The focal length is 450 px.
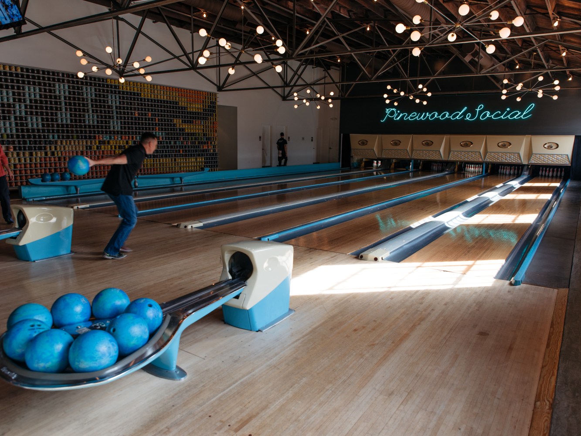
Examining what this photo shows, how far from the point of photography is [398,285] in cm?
362

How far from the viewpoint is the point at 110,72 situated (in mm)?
9422

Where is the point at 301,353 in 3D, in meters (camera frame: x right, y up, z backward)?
(0.06, -0.74, -2.45)

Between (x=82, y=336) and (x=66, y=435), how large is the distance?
0.40m

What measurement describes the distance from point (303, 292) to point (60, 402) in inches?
73.1

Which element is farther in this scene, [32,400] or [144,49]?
[144,49]

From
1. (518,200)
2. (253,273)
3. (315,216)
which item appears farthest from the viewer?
(518,200)

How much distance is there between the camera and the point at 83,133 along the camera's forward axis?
9.60 meters

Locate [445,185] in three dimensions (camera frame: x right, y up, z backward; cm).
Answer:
(392, 82, -1130)

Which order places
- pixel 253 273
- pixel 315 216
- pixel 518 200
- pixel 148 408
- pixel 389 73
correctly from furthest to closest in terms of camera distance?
1. pixel 389 73
2. pixel 518 200
3. pixel 315 216
4. pixel 253 273
5. pixel 148 408

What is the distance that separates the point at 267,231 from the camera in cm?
560

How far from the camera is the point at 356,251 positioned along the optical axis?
4.72 metres

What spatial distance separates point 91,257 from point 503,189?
953cm

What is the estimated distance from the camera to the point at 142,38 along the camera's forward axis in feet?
34.7

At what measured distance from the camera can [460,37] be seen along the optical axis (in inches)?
375

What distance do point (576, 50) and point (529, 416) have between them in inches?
335

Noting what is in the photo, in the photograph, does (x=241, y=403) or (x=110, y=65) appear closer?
(x=241, y=403)

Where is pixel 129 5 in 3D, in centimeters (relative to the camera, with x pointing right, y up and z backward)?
(-198, 261, -549)

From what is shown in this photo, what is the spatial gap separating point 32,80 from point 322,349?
8.72m

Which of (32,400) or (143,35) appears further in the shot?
(143,35)

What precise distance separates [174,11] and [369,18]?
13.8 feet

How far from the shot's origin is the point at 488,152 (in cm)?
1378

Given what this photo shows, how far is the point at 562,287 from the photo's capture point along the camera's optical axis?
3624 mm
